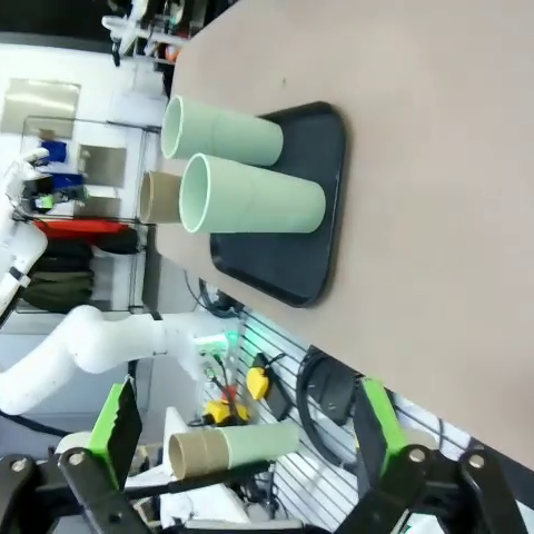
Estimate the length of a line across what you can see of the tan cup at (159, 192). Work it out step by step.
Physical size ≈ 7.9 cm
Opposite edges: (159, 223), (160, 173)
Size in pixels = √((160 - 159)² + (223 - 173)²) = 50 px
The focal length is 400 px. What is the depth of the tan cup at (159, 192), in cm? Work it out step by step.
Distance from the camera = focal length · physical size / size in pixels = 400 · 7.9 / 50 = 63.2 cm
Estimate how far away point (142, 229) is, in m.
4.336
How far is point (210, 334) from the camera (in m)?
0.984
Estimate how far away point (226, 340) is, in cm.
98.5
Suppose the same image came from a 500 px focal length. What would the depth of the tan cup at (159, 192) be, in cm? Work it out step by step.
Distance from the camera = focal length · physical size / size in pixels = 500 · 7.9 / 50 = 79.0 cm
